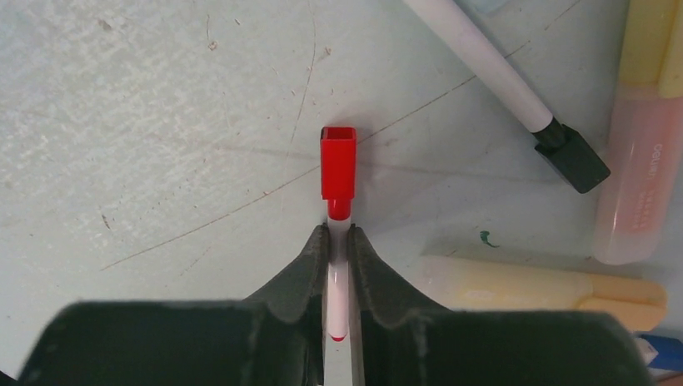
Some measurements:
> Tell me the distance from the camera to the yellow highlighter at pixel (536, 286).
155 mm
> Tell me the distance from the camera to the red-capped marker at pixel (338, 170).
123 mm
> Tell me the distance from the camera to pixel (347, 137).
119 mm
> Tell me the distance from the camera to pixel (151, 200).
142 mm
> Tell me the distance from the camera to pixel (193, 17).
111 mm
